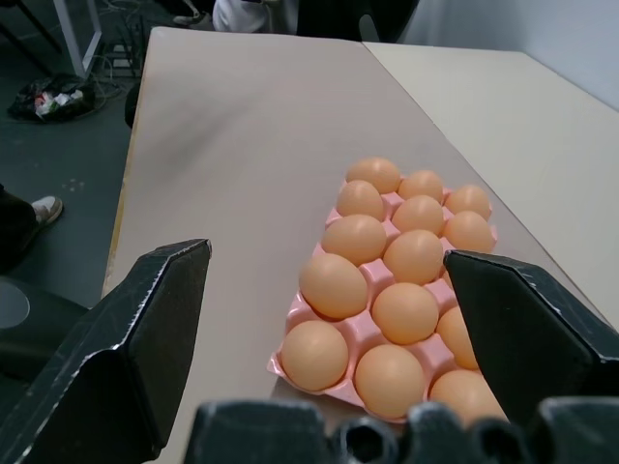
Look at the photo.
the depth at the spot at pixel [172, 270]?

74 mm.

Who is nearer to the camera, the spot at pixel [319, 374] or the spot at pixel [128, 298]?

The spot at pixel [128, 298].

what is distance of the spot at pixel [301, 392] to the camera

237 mm.

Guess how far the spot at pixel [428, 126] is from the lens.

524 mm.

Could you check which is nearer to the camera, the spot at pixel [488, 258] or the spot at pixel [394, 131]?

The spot at pixel [488, 258].

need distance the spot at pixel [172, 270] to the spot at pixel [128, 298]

11 mm.

